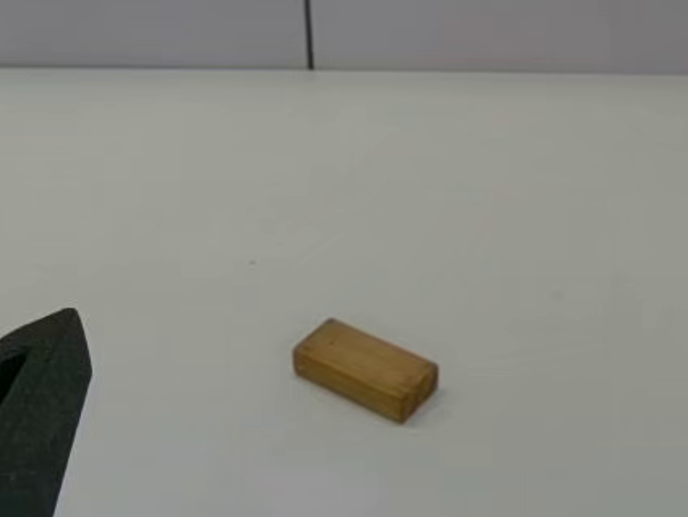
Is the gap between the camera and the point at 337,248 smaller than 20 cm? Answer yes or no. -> No.
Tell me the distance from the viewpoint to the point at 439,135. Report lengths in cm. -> 65.5 cm.
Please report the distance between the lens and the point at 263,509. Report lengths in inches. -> 15.6 in.
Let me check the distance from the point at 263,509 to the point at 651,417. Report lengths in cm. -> 16.8 cm.
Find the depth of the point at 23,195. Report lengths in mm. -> 611 mm.
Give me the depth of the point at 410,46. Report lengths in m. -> 0.714 m.
